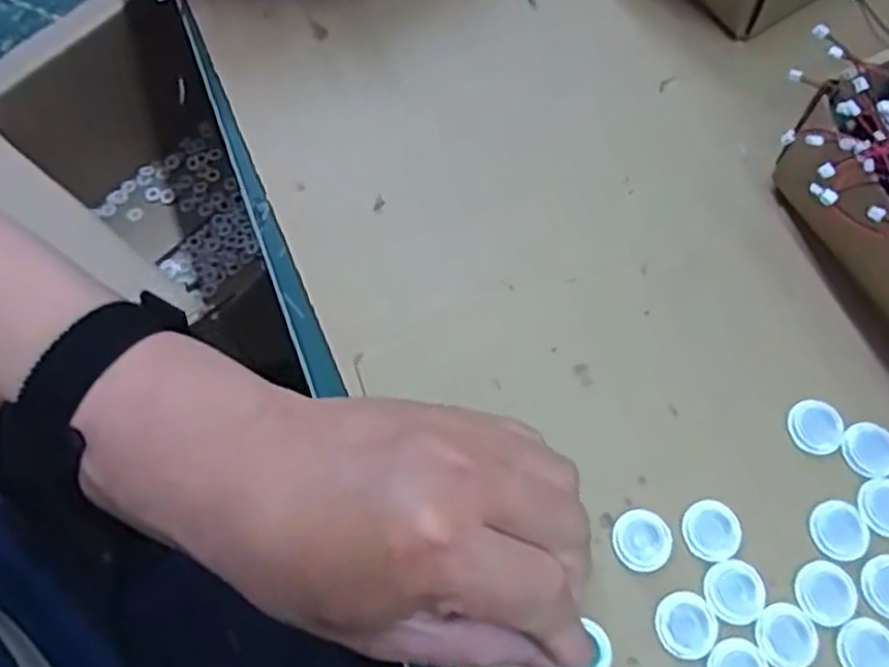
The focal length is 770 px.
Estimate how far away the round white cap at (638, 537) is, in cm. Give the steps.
Endpoints: (642, 508), (642, 574)
Actual size ≈ 2.6 cm
Size in pixels = 574 − 508 = 66 px
Depth = focal length × actual size ÷ size in pixels = 770 × 2.6 ÷ 66 = 30.3 cm
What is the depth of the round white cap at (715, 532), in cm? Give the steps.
Endpoints: (711, 500), (711, 564)
Actual size ≈ 2.5 cm
Size in pixels = 564 − 500 = 64 px
Depth = focal length × actual size ÷ size in pixels = 770 × 2.5 ÷ 64 = 30.1 cm
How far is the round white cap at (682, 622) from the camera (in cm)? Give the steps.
Endpoints: (687, 591), (687, 662)
Actual size ≈ 2.7 cm
Size in pixels = 662 − 591 = 71 px
Depth = focal length × actual size ÷ size in pixels = 770 × 2.7 ÷ 71 = 29.3 cm
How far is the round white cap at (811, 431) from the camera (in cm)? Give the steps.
Endpoints: (786, 428), (844, 428)
Actual size ≈ 2.5 cm
Size in pixels = 844 − 786 = 58 px
Depth = focal length × actual size ÷ size in pixels = 770 × 2.5 ÷ 58 = 33.2 cm
